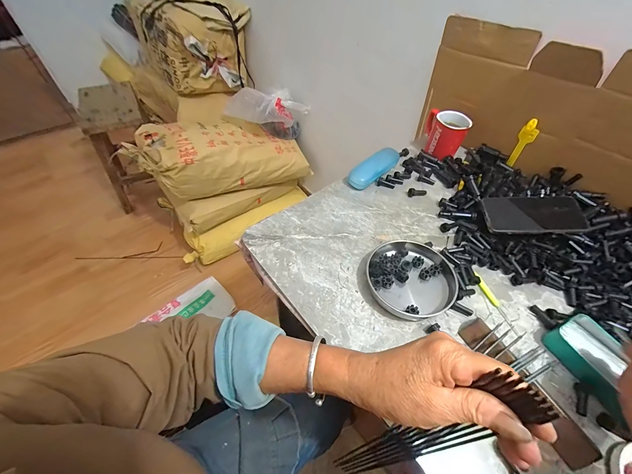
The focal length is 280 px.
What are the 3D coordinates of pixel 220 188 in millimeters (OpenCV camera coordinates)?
(-400, -203, 1163)

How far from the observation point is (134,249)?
4.850 ft

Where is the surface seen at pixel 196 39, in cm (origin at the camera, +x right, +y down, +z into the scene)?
(-49.4, -81.9, 115.1)

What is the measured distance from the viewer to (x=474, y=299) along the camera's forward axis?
457 mm

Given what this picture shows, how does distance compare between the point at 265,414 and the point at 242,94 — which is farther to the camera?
the point at 242,94

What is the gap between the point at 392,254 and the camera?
491 mm

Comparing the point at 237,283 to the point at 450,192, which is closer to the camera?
the point at 450,192

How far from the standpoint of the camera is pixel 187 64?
1.248 metres

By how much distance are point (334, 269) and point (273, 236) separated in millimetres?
130

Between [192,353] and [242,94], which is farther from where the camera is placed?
[242,94]

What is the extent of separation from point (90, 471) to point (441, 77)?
0.879 meters

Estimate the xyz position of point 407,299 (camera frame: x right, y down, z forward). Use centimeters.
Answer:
(14.7, 10.1, 44.7)

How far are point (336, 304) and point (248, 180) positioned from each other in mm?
899

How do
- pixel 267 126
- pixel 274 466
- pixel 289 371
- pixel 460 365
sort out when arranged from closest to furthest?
pixel 460 365 < pixel 289 371 < pixel 274 466 < pixel 267 126

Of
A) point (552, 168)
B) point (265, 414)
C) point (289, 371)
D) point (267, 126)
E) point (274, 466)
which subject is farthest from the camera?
point (267, 126)

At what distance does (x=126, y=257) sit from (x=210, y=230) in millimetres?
571

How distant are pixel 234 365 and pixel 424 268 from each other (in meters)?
0.346

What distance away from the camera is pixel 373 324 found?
1.379ft

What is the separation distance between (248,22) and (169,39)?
0.363m

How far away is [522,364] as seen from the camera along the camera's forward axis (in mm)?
373

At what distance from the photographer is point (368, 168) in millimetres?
600

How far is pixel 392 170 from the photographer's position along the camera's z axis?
63.7 cm

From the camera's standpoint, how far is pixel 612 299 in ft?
1.464
